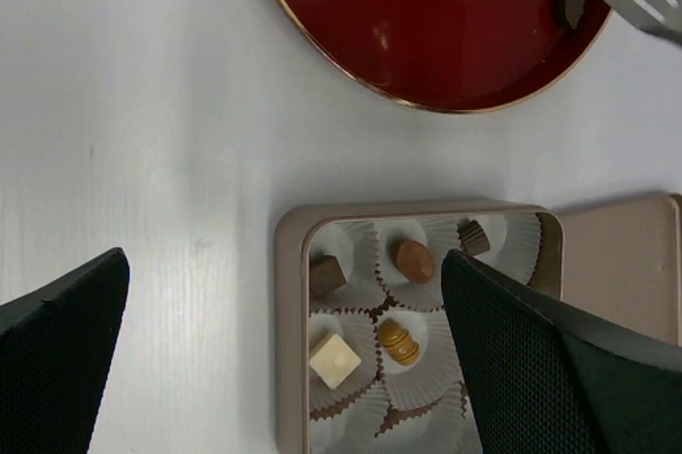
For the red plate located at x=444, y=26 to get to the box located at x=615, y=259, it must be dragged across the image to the right.
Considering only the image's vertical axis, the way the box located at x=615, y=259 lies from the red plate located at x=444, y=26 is down.
